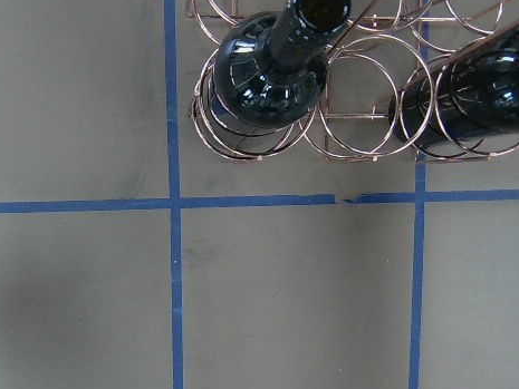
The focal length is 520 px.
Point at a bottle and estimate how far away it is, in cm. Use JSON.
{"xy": [270, 60], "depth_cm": 28.3}
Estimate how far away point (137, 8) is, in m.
0.463
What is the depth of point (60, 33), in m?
0.462
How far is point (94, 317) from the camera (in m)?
0.494
